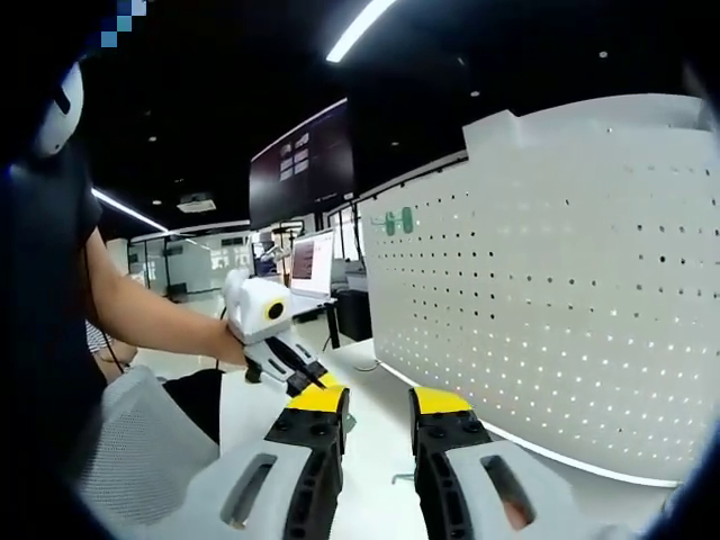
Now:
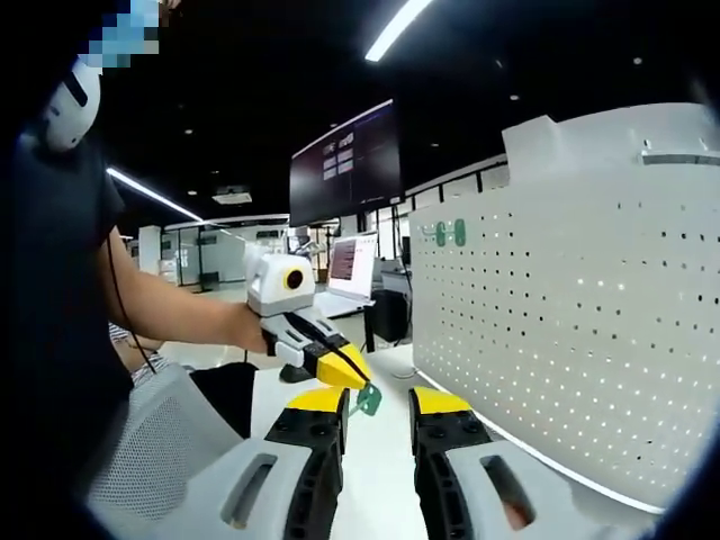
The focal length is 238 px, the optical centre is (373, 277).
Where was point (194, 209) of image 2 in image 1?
[159, 220]
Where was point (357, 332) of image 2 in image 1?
[321, 331]
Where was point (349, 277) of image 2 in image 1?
[309, 276]
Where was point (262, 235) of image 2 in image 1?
[227, 243]
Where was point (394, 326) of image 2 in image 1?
[362, 326]
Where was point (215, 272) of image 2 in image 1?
[182, 283]
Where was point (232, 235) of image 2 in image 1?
[197, 244]
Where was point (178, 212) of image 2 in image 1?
[144, 223]
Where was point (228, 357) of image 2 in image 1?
[201, 366]
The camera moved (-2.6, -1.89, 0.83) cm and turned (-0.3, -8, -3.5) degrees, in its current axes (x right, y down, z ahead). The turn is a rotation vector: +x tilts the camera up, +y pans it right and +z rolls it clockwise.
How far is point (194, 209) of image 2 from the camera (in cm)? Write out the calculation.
Same point in image 1: (159, 220)
Lens distortion: too large to triangulate
Depth by eye ≈ 435.2 cm
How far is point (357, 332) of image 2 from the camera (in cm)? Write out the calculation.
Same point in image 1: (321, 331)
Lens distortion: small
With the camera's turn undone = (321, 331) rotated by (0.3, 8, 3.5) degrees = (352, 326)
Disparity in y = 326 - 332 = -6 px, too small to triangulate
Depth by eye ≈ 315.9 cm
